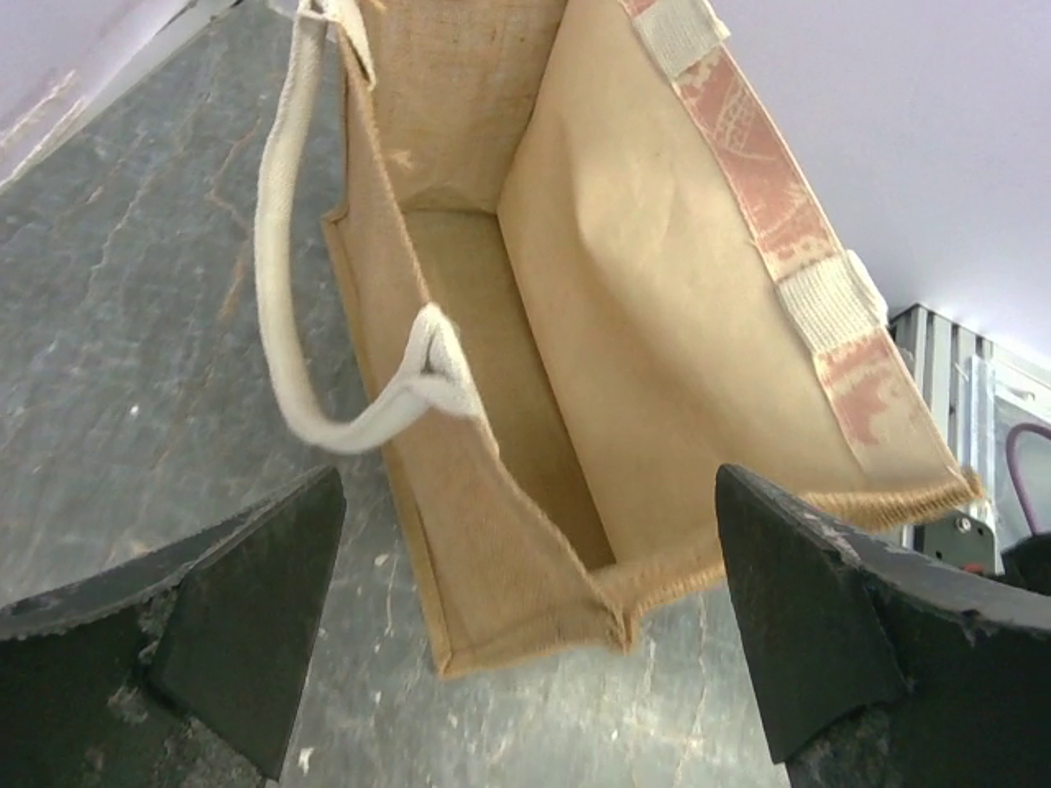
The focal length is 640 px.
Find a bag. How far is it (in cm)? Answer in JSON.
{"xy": [578, 192], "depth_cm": 37.1}
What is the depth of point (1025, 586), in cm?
39.9
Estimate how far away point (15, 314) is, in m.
0.391
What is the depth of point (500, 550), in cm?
25.5
